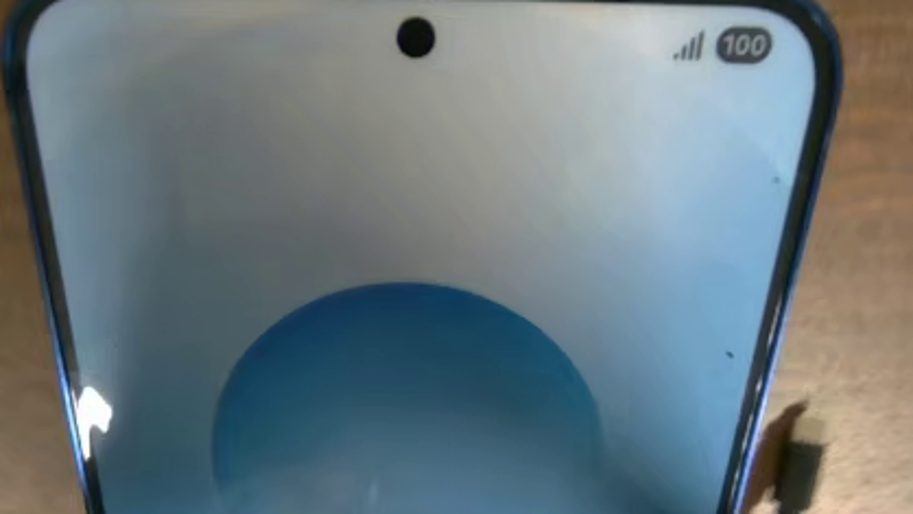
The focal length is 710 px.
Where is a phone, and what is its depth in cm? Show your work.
Position in the image: (422, 191)
Opposite edges: (57, 352), (774, 352)
Span in pixels = 774 − 57 = 717 px
Physical span ≈ 7.4 cm
Distance = focal length × physical span / span in pixels = 710 × 7.4 / 717 = 7.3 cm
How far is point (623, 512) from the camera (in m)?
0.080
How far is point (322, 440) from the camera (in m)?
0.077
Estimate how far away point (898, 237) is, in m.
0.181
